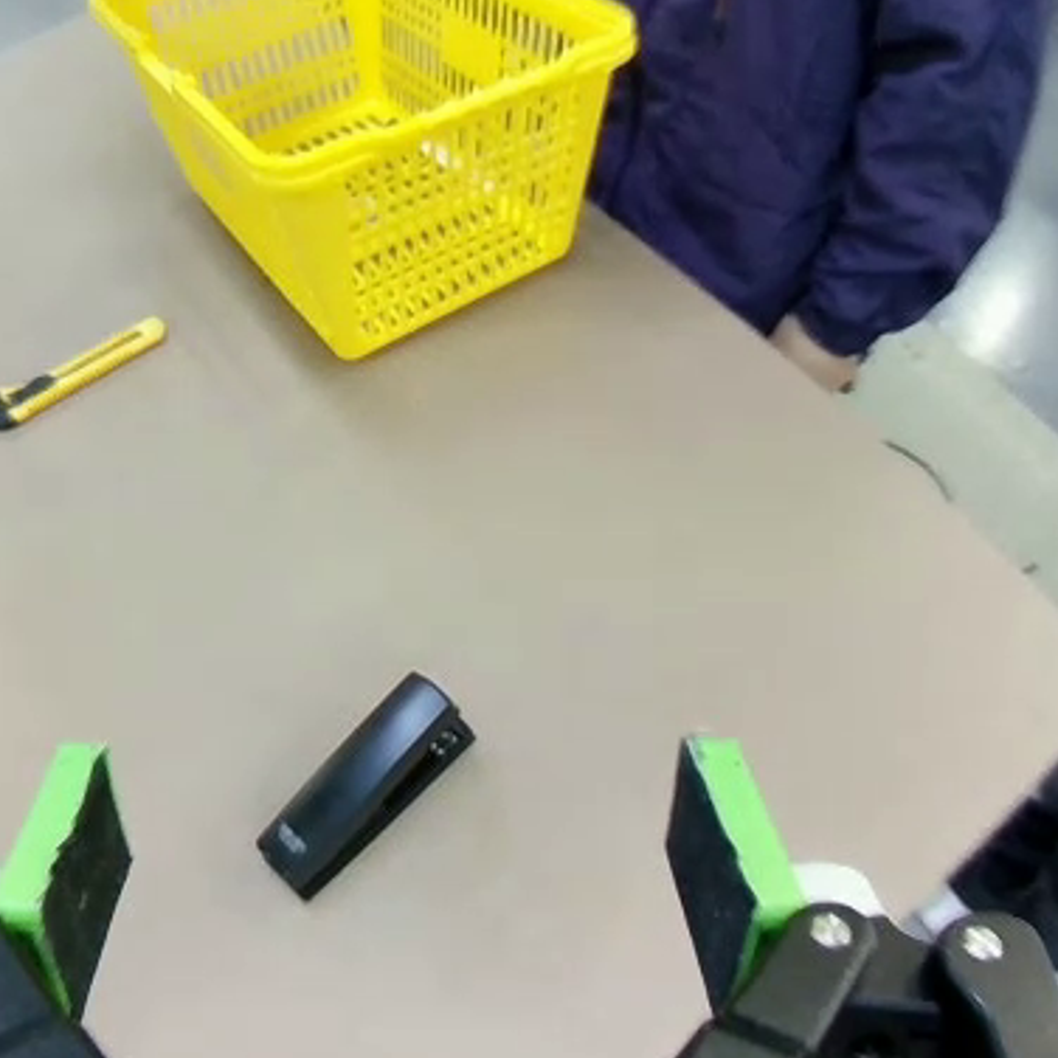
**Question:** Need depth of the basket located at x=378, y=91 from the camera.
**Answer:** About 86.2 cm

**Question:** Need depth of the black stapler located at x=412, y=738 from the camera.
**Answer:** About 45.5 cm

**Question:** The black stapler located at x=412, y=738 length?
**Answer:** About 11.3 cm

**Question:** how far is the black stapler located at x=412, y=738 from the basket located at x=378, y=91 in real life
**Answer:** About 60.3 cm

